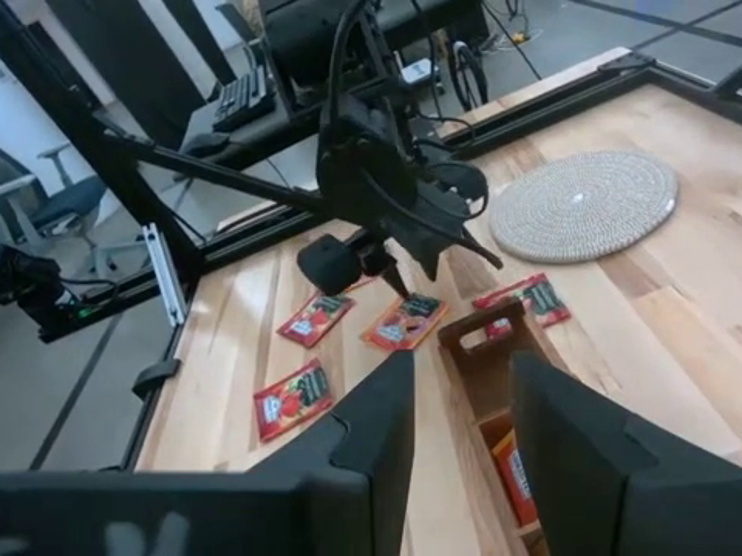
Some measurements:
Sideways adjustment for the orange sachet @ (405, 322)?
left by 2.1 centimetres
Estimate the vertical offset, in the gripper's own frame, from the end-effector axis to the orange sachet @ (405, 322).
down by 16.0 centimetres
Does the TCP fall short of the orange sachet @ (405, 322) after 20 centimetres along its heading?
yes
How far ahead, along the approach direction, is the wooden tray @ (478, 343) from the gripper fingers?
27.8 centimetres
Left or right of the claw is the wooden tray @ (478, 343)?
right
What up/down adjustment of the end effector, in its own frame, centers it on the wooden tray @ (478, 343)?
down by 14.0 centimetres
